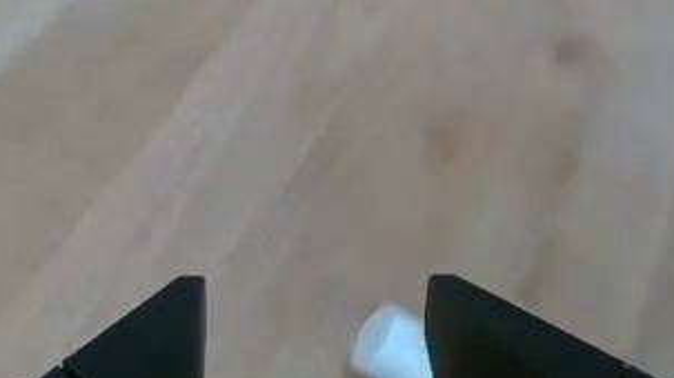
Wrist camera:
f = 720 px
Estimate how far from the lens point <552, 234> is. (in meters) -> Roughly 0.281 m from the viewpoint.
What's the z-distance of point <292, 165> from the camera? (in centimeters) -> It's roughly 24.2 cm from the lens.
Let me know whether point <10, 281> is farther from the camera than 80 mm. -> yep
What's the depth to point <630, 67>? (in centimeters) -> About 33.3 cm from the camera.
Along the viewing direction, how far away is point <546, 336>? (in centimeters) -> Somewhere near 8.6 cm.
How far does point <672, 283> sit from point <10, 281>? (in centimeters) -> Somewhere around 24.8 cm.
